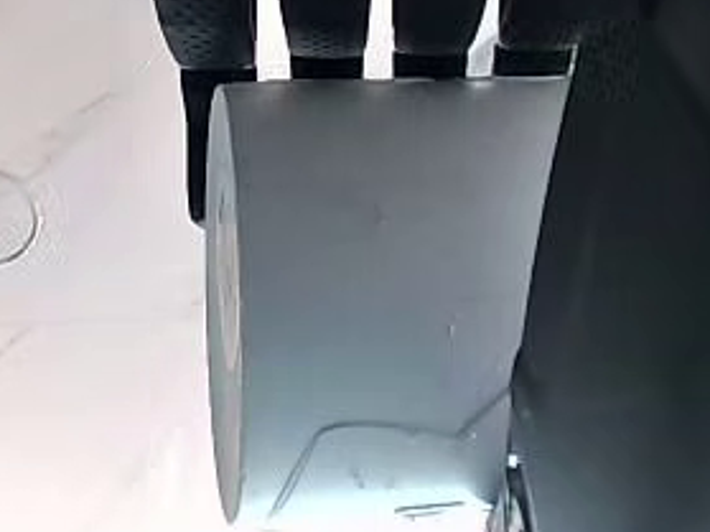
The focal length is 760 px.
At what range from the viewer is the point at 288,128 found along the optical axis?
10.2cm

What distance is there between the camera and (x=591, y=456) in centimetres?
6.3

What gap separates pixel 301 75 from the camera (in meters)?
0.11

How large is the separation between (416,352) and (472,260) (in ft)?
0.04

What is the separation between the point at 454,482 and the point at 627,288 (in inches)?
2.05

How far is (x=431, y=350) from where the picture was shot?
0.10 m

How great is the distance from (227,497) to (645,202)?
8.3 cm

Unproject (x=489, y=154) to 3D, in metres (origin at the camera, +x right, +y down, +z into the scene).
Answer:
(0.018, -0.015, 0.100)

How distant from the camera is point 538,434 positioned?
72mm

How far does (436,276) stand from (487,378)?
0.046 ft

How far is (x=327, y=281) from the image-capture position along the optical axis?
0.10 meters

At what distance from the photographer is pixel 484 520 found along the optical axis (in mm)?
99

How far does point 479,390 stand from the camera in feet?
0.32

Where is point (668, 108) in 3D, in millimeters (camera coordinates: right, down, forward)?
(21, -11, 49)

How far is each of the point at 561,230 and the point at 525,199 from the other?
0.03 metres

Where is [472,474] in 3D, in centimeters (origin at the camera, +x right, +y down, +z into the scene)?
(1.5, 2.6, 9.9)

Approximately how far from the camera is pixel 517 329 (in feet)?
0.31
